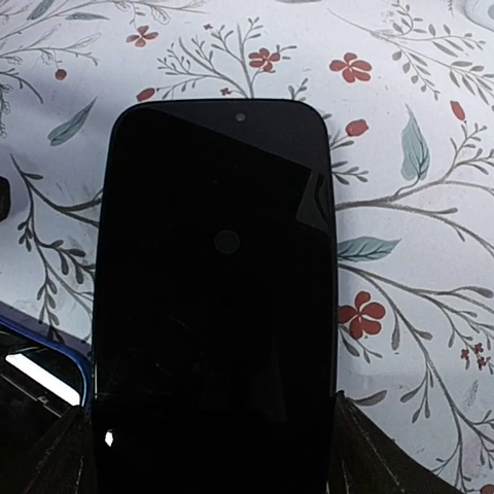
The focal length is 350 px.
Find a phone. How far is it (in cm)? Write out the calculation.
Pixel: (216, 301)
Edge pixels: (95, 296), (336, 296)
Span in pixels = 336 - 95 = 241 px
Physical span ≈ 7.1 cm
Depth = focal length * physical span / span in pixels = 350 * 7.1 / 241 = 10.3 cm
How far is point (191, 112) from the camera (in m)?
0.11
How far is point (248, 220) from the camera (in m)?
0.10
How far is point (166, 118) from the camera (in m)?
0.11
